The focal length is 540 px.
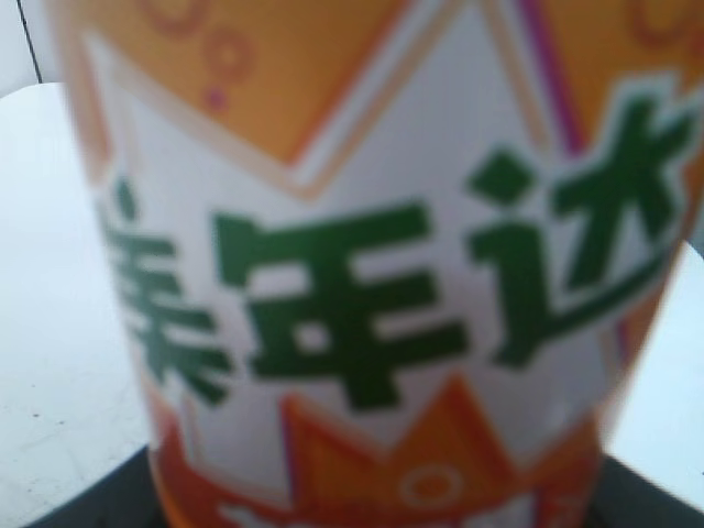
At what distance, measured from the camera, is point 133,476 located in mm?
78

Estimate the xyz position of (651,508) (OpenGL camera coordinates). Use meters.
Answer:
(0.038, -0.033, -0.068)

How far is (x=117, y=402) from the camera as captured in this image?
0.201 metres

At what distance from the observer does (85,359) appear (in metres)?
0.220

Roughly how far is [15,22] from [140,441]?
574 millimetres

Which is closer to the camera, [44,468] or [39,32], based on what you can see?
[44,468]

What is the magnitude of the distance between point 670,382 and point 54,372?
0.773 ft

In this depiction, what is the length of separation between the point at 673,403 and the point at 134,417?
0.193m

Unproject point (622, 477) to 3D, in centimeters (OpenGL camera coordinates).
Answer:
(3.7, -3.2, -7.6)

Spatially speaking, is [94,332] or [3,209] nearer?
[94,332]

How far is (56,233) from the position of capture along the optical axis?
305mm

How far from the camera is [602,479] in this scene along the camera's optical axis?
0.076 meters

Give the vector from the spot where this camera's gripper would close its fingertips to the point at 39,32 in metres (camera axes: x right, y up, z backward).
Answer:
(-0.351, 0.273, -0.487)

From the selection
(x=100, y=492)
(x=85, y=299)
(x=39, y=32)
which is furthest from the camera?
(x=39, y=32)

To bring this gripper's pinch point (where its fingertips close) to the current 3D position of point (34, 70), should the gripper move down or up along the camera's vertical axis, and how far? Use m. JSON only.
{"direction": "up", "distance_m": 0.232}

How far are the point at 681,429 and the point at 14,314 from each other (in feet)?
0.889

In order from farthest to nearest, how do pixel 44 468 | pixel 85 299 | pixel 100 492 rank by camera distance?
pixel 85 299 > pixel 44 468 > pixel 100 492

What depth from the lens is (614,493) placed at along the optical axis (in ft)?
0.237

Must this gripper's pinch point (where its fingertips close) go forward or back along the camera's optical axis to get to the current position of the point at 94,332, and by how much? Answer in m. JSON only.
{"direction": "forward", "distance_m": 0.114}

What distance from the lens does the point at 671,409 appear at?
0.634 ft

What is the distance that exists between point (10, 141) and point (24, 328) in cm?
26.0

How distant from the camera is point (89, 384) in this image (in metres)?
0.208

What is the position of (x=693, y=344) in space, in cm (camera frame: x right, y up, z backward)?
(14.0, -4.0, -22.4)

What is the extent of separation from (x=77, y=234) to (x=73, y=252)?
0.019 m

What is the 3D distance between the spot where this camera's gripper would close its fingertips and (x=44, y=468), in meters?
0.120

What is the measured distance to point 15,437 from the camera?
0.186m
